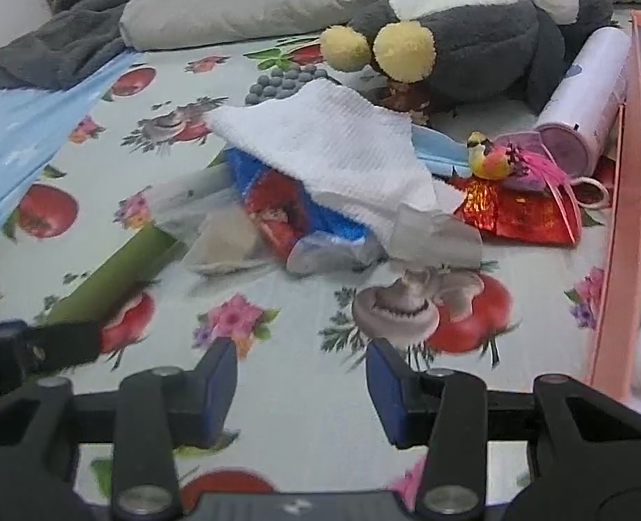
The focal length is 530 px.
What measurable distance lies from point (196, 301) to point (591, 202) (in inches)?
12.20

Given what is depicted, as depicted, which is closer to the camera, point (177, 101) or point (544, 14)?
point (544, 14)

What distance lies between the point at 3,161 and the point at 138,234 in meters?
0.36

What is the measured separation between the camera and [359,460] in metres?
0.27

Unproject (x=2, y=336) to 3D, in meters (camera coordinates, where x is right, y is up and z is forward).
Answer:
(-0.106, -0.027, 0.151)

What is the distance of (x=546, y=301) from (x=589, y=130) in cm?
13.5

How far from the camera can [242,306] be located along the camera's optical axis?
0.37 metres

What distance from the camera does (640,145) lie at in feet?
0.72

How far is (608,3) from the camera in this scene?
1.428 feet

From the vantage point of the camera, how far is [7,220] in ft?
1.42

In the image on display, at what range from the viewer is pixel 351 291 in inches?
14.01

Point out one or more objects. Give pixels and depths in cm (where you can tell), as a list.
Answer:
- red foil packet (515, 211): 36.3 cm
- grey penguin plush (488, 50): 37.9 cm
- orange box (614, 240)
- small toy bird (488, 160): 36.2 cm
- white towel (333, 149): 36.3 cm
- pale cylinder (582, 100): 35.9 cm

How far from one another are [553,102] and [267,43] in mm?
412

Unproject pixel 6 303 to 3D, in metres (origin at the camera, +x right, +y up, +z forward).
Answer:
(-0.272, -0.041, 0.394)

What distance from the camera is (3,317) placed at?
0.39 m

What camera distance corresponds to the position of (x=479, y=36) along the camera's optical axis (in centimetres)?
37.6

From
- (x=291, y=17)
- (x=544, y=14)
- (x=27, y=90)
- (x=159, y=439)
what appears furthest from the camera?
(x=27, y=90)

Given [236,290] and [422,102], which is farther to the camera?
[422,102]
